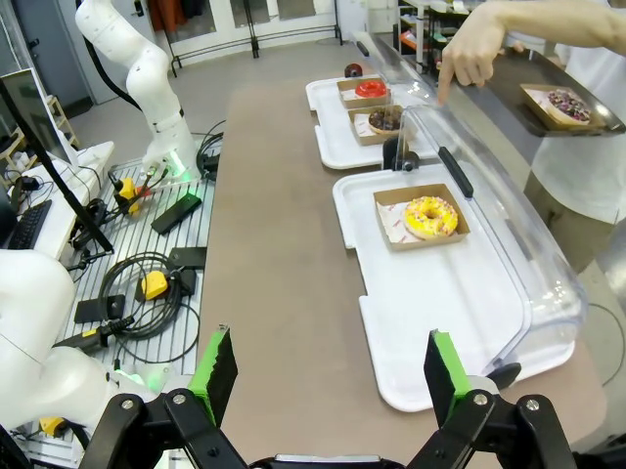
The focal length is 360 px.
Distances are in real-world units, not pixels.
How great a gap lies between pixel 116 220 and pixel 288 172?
585 millimetres

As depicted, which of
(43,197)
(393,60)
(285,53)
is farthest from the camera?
(285,53)

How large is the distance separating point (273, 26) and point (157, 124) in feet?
11.731

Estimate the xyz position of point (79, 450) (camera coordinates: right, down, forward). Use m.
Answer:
(-0.483, 0.424, 0.511)

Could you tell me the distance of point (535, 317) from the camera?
30.6 cm

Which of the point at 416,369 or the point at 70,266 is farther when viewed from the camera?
the point at 70,266

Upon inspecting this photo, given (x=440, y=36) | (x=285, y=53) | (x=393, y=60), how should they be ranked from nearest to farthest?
1. (x=393, y=60)
2. (x=440, y=36)
3. (x=285, y=53)

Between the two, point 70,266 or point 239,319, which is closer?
point 239,319

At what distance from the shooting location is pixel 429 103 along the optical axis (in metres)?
0.636

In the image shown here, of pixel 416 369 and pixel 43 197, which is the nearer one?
pixel 416 369

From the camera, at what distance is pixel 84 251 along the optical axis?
78.5cm

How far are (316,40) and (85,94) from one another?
123.87 inches

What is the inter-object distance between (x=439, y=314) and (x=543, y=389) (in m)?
0.198

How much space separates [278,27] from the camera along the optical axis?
3.720 metres

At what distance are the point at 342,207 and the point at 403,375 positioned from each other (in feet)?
1.044

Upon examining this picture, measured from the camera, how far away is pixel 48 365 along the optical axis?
13.99 inches

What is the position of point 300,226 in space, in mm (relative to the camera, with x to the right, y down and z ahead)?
(-32, -30, 655)

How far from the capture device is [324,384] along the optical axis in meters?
0.457

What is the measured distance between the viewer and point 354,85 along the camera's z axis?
96.9cm

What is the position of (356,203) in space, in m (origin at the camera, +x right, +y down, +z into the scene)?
(0.073, -0.073, 0.671)

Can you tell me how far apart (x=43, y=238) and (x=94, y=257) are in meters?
0.283

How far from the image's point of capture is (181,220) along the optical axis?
3.023 ft

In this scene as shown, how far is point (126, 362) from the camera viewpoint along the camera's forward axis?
0.652 metres
